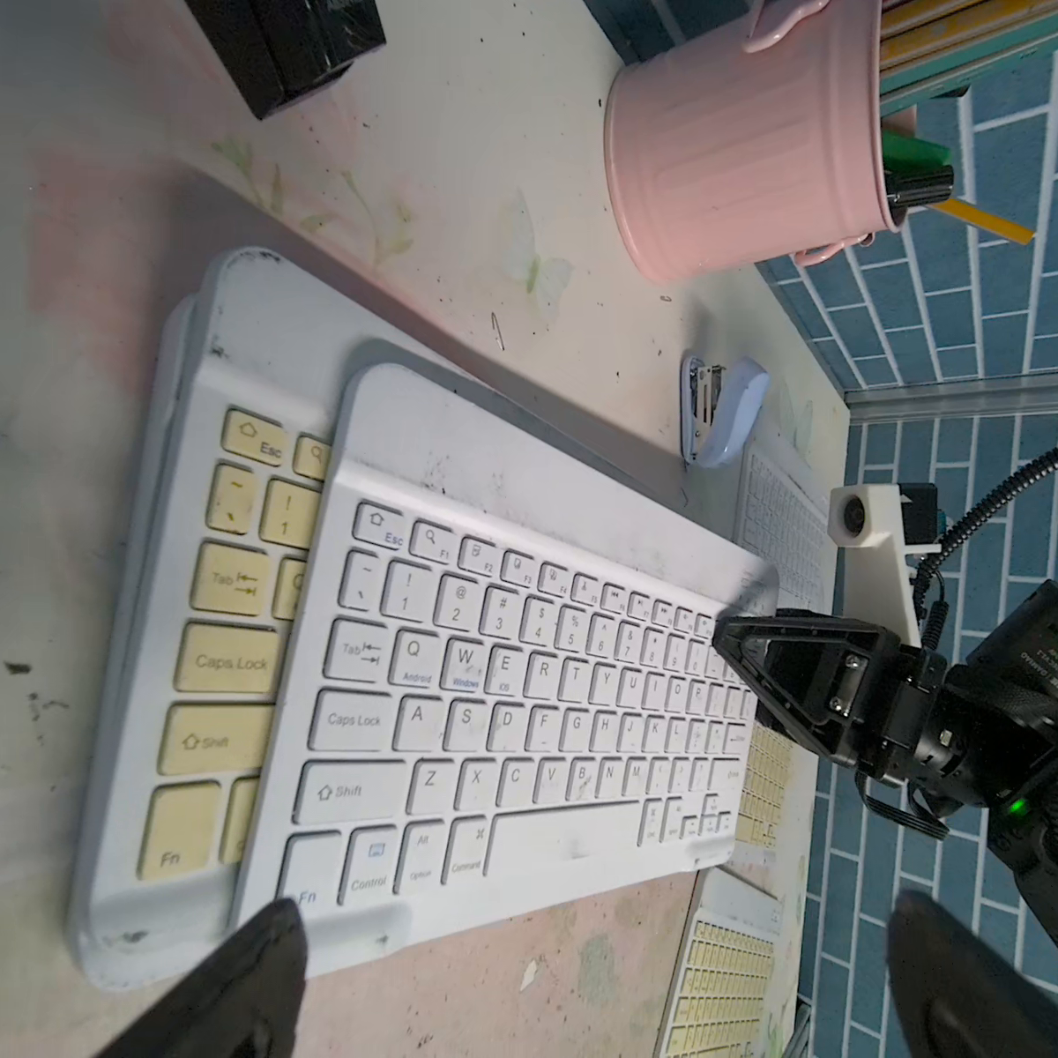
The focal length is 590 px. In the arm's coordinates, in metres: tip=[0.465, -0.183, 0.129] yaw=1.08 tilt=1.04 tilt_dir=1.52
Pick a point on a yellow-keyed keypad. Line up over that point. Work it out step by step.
Yellow-keyed keypad: pixel (217, 659)
Spot straight below the gripper: (295, 767)
Error right in the picture ≈ -0.015 m
Error up in the picture ≈ 0.028 m
Picture right, in the arm's axes = (cos(yaw), sin(yaw)) = (cos(1.08), sin(1.08)) = (0.471, 0.882)
Picture up, in the arm's axes = (-sin(yaw), cos(yaw)) = (-0.882, 0.471)
Move = error right * picture right + error up * picture up = -0.015 * (0.471, 0.882) + 0.028 * (-0.882, 0.471) = (-0.032, 0.000) m
Target = tip + move = (0.465, -0.183) + (-0.032, 0.000) = (0.433, -0.183) m
Length of the move = sqrt((-0.032)^2 + 0.000^2) = 0.032 m
Lined up before the move (within 0.02 m)? 0.032 >= 0.02, so no
